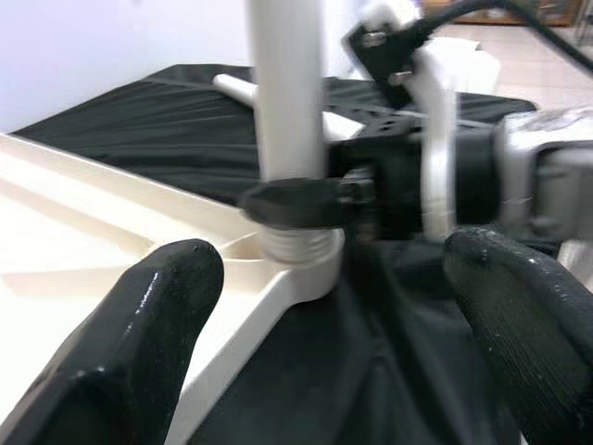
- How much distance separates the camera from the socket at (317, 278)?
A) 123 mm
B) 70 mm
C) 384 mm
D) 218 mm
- D) 218 mm
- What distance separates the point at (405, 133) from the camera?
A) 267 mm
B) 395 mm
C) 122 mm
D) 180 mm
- D) 180 mm
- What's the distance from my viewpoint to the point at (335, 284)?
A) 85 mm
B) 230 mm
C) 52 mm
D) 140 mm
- B) 230 mm
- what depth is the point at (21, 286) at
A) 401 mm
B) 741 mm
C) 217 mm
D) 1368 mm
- C) 217 mm
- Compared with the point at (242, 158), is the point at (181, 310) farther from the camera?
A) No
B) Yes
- A) No
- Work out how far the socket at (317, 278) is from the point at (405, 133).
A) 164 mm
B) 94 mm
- B) 94 mm
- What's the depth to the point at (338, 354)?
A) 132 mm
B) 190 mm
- B) 190 mm
